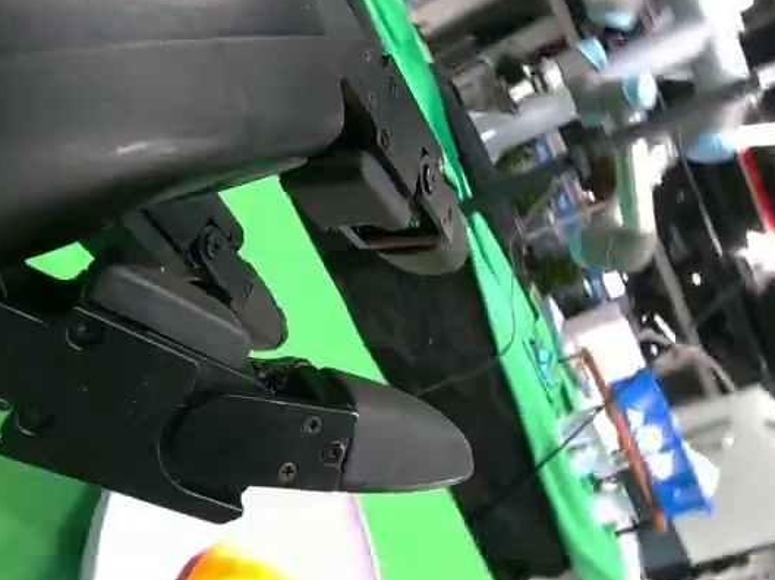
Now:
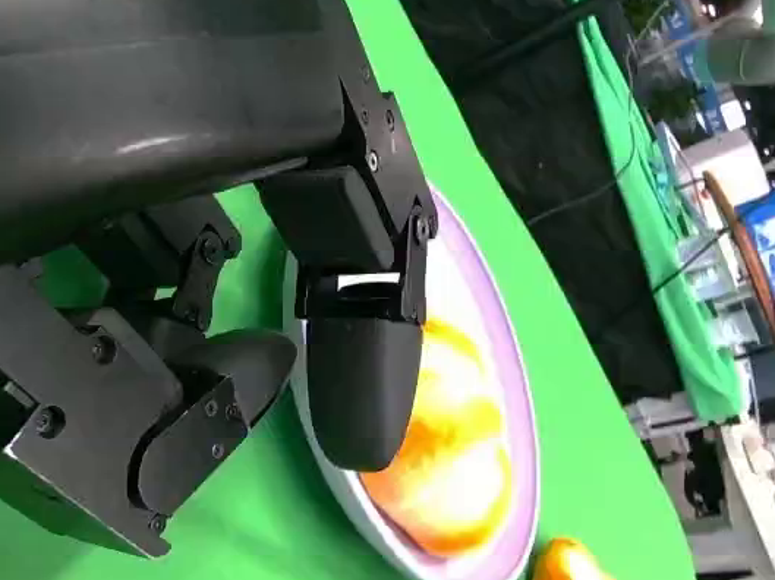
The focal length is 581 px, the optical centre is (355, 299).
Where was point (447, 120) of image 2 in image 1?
[327, 308]
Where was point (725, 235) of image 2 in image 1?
[602, 411]
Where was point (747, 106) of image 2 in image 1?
[625, 277]
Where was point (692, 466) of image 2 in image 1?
out of view
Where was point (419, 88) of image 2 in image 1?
[300, 278]
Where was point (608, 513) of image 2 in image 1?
out of view
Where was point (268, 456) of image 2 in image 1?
out of view
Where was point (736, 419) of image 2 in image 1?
out of view
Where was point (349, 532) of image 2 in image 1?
out of view
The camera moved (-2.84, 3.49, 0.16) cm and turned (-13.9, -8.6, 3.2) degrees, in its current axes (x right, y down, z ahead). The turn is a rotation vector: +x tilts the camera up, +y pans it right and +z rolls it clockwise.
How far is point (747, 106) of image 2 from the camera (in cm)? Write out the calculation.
In image 1: (625, 277)
Lens distortion: too large to triangulate
Depth ≈ 512.8 cm
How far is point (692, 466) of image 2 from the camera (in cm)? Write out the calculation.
In image 1: out of view, so can't triangulate
Depth ≈ 289.8 cm
